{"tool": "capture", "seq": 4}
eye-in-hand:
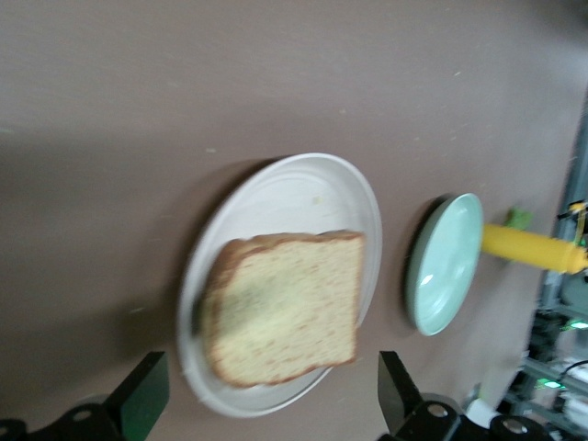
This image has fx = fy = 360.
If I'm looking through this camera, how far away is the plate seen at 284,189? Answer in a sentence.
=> The camera sees the plate seen at 284,189 at a depth of 261 millimetres.
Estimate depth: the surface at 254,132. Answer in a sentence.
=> Measured from the camera, the surface at 254,132 is 238 millimetres away.
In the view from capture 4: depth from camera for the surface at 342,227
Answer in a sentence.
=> Relative to the camera, the surface at 342,227 sits at a depth of 322 millimetres.
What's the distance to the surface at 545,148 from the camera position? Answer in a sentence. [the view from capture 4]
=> As far as I can tell, the surface at 545,148 is 869 millimetres from the camera.
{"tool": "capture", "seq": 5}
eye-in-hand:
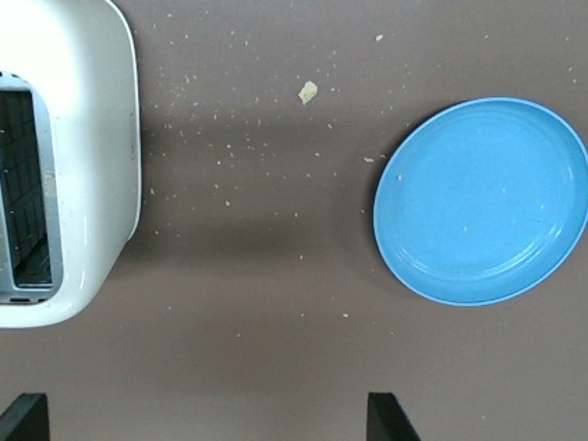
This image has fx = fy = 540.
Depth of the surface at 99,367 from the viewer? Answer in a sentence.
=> Measured from the camera, the surface at 99,367 is 548 millimetres away.
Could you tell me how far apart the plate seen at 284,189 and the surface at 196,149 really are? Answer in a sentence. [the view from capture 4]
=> Measured point to point, the plate seen at 284,189 and the surface at 196,149 are 74 millimetres apart.
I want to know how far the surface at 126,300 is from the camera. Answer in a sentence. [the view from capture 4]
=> The camera sees the surface at 126,300 at a depth of 201 millimetres.
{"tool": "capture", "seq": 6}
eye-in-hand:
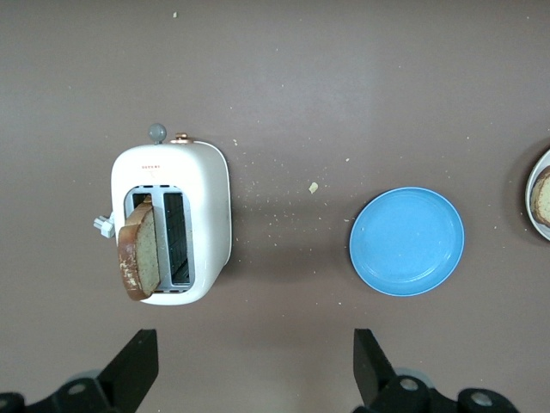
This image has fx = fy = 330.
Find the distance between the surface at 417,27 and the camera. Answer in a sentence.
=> From the lens, the surface at 417,27 is about 527 millimetres away.
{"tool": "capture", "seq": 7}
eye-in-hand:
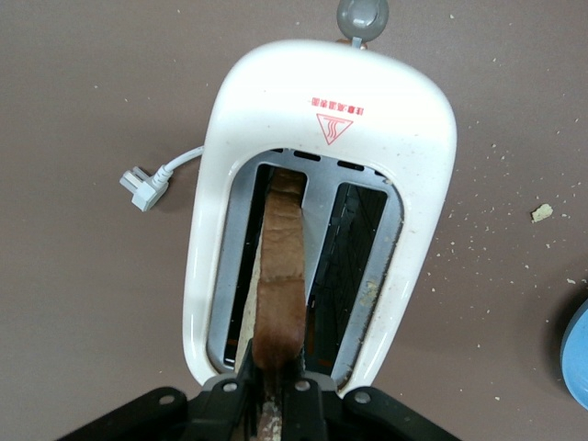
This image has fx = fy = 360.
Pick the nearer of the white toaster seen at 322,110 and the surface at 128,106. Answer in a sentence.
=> Checking the white toaster seen at 322,110 against the surface at 128,106, the one with less depth is the white toaster seen at 322,110.
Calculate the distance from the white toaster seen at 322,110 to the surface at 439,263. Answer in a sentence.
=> Going straight from the white toaster seen at 322,110 to the surface at 439,263 covers 254 millimetres.
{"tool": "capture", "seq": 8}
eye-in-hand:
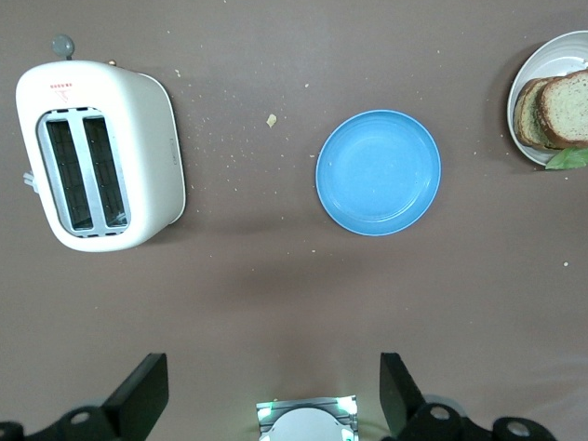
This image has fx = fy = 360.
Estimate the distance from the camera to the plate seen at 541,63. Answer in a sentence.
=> The distance between the lens and the plate seen at 541,63 is 541 millimetres.
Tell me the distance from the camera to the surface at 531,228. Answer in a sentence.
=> The distance between the camera and the surface at 531,228 comes out to 615 millimetres.
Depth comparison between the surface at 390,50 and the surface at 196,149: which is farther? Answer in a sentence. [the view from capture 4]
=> Between the surface at 196,149 and the surface at 390,50, the one that lies farther from the camera is the surface at 390,50.
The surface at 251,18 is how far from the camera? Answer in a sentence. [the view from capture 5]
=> Along the camera's viewing axis, the surface at 251,18 is 444 millimetres out.
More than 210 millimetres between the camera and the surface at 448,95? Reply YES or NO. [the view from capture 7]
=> YES
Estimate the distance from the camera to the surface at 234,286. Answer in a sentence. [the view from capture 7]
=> The distance between the lens and the surface at 234,286 is 206 millimetres.
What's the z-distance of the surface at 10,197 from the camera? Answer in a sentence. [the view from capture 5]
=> Along the camera's viewing axis, the surface at 10,197 is 330 millimetres out.
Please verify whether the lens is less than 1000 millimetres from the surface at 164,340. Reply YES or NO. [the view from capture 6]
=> YES
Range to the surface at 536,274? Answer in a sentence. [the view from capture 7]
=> The surface at 536,274 is at a depth of 356 millimetres.
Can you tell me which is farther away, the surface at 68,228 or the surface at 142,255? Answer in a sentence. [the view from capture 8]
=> Of the surface at 68,228 and the surface at 142,255, the more remote from the camera is the surface at 142,255.
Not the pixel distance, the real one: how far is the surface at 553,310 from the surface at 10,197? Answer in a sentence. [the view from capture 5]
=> In the real scene, the surface at 553,310 and the surface at 10,197 are separated by 518 millimetres, point to point.
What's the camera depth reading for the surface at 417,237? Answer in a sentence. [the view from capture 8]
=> The picture puts the surface at 417,237 at a depth of 615 millimetres.
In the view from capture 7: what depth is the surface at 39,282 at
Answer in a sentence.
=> The z-distance from the camera to the surface at 39,282 is 399 millimetres.
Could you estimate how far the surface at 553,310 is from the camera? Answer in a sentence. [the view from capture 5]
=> The picture puts the surface at 553,310 at a depth of 574 millimetres.
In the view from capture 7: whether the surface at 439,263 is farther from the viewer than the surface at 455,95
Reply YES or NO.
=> YES
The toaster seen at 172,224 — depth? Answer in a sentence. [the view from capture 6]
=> The toaster seen at 172,224 is at a depth of 478 millimetres.
